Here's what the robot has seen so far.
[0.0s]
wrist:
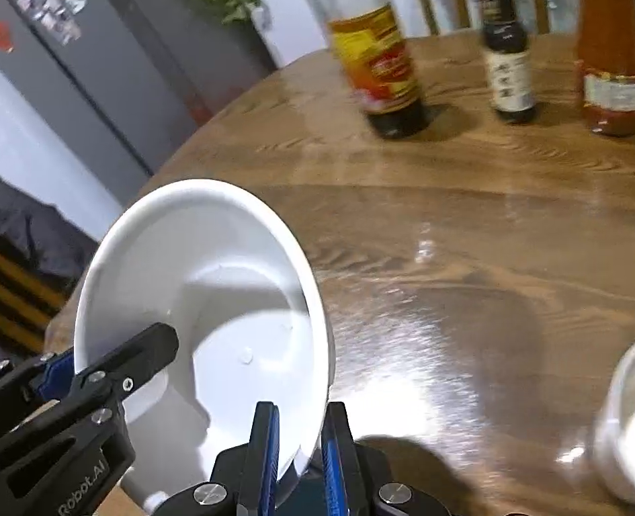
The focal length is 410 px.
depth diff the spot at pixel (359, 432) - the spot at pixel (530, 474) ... 0.053 m
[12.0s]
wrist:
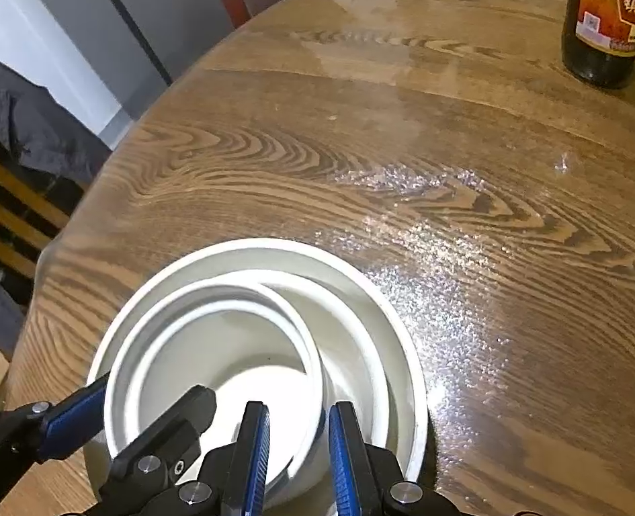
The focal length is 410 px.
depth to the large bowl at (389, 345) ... 0.140 m
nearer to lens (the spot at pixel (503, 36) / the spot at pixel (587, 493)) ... the spot at pixel (587, 493)
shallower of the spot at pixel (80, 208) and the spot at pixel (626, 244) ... the spot at pixel (626, 244)
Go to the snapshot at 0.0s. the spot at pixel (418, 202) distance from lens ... 0.335 m
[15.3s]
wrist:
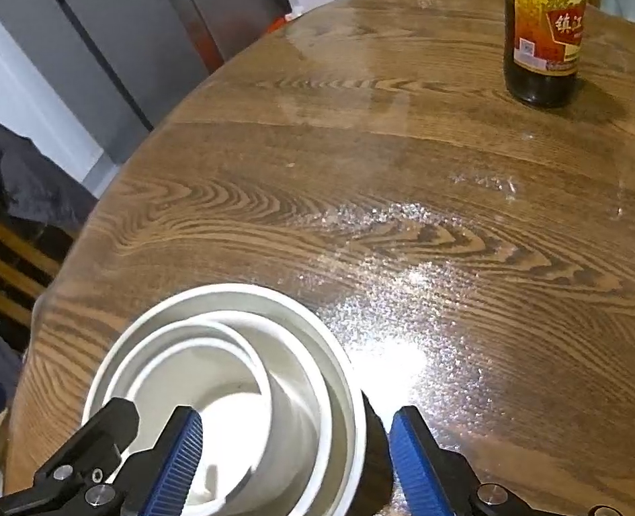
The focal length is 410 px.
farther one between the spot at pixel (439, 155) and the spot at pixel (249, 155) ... the spot at pixel (249, 155)
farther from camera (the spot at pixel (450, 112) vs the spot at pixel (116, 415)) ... the spot at pixel (450, 112)
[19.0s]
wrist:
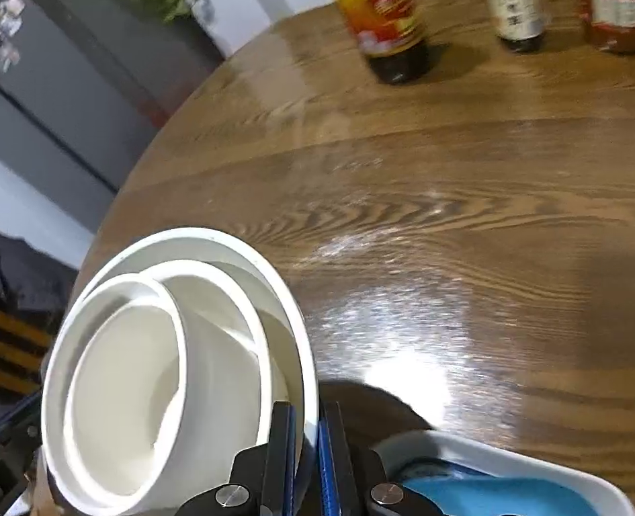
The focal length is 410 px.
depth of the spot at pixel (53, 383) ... 0.139 m
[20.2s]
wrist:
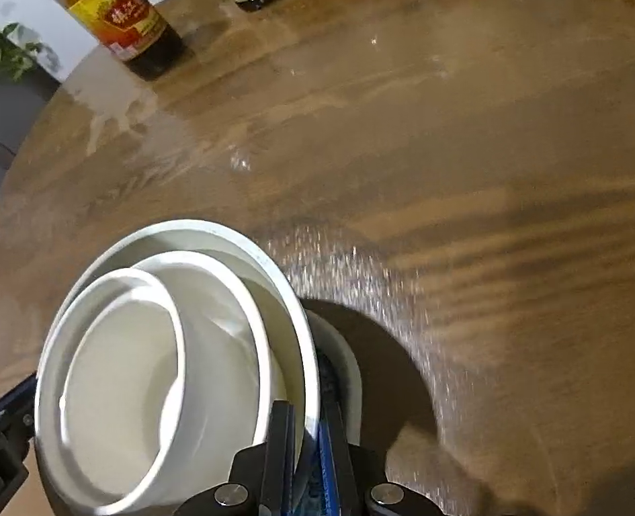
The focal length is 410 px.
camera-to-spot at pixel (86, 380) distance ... 0.145 m
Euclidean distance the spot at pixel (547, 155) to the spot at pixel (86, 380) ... 0.239 m
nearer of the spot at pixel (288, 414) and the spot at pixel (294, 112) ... the spot at pixel (288, 414)
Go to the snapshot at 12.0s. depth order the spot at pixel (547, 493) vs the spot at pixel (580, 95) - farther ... the spot at pixel (580, 95)
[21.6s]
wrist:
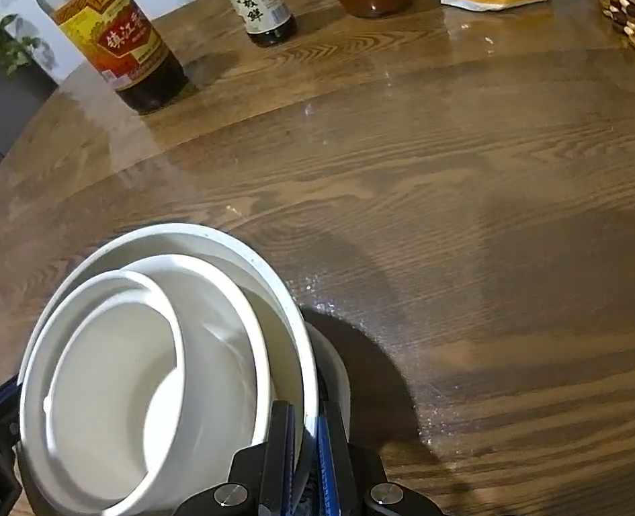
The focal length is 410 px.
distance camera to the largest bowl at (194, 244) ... 0.145 m
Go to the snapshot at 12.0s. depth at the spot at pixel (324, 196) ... 0.242 m
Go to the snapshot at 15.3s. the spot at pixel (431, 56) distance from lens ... 0.350 m
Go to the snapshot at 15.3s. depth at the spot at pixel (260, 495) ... 0.138 m
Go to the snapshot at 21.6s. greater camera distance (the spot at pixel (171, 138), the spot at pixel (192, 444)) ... the spot at pixel (171, 138)
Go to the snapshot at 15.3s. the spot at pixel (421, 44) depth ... 0.367 m
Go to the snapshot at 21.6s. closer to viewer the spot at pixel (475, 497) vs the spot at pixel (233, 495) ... the spot at pixel (233, 495)
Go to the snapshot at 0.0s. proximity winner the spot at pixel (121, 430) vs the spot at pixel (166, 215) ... the spot at pixel (121, 430)
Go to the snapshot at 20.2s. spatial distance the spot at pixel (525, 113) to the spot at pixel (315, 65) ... 0.152 m
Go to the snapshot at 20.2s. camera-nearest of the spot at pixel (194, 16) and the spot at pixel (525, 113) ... the spot at pixel (525, 113)
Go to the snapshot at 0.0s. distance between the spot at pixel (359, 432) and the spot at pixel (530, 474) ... 0.107 m
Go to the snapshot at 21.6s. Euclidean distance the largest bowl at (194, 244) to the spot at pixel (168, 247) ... 0.014 m
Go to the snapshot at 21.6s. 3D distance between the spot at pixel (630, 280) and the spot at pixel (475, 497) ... 0.123 m
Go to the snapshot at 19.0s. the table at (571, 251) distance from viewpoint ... 0.208 m
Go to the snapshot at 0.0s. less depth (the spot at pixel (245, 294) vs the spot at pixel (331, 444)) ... the spot at pixel (331, 444)
